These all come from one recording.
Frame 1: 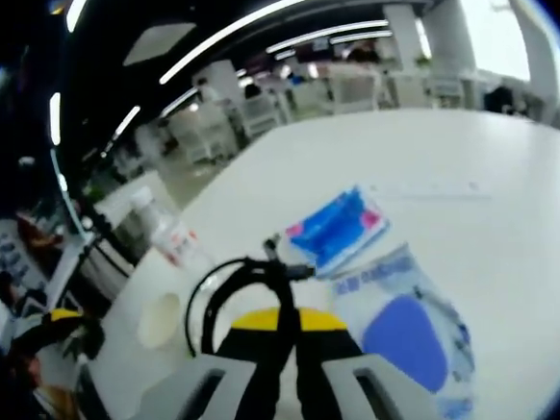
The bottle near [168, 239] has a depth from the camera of 23 cm.
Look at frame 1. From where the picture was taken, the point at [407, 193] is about 30 cm away.
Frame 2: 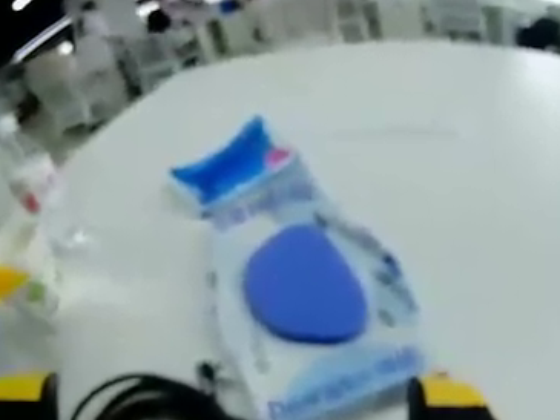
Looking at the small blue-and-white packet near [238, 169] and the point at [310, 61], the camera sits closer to the small blue-and-white packet near [238, 169].
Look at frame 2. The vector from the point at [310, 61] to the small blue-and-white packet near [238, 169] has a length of 51 cm.
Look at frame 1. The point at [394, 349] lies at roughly 13 cm from the camera.
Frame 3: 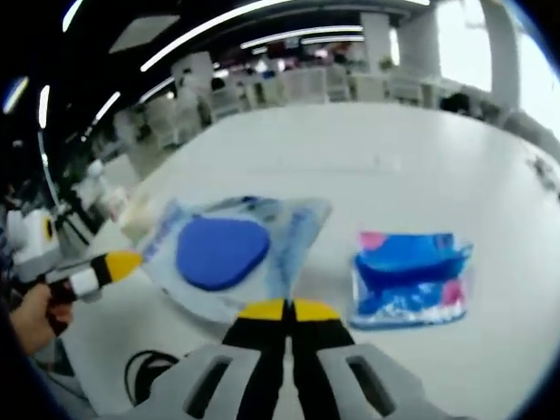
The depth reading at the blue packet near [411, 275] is 14 cm.
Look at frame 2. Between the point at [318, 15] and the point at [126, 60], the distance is 212 cm.
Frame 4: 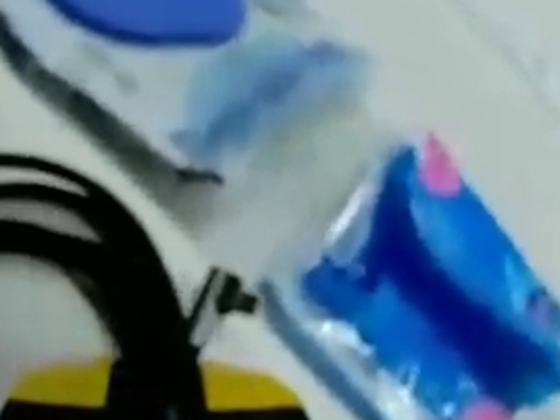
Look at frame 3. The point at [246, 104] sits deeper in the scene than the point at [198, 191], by 255 cm.
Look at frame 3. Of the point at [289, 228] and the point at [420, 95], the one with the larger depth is the point at [420, 95].
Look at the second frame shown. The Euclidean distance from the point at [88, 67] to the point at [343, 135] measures 313 cm.
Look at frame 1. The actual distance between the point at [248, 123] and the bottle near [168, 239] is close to 275 cm.
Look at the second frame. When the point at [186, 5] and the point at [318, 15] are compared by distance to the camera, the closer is the point at [318, 15].
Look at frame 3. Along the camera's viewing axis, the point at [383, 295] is 14 cm out.
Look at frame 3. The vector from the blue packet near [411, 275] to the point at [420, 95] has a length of 318 cm.
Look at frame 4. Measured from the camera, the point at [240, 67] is 16 cm away.
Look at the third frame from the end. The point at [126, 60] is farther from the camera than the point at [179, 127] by 234 cm.
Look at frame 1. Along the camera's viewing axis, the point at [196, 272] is 27 cm out.
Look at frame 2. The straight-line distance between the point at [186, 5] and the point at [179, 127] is 345 cm.
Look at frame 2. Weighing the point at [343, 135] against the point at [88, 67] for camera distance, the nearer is the point at [343, 135].
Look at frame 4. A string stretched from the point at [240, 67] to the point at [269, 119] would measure 4 cm.
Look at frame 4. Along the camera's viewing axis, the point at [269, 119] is 14 cm out.
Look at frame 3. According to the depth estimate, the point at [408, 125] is 45 cm from the camera.
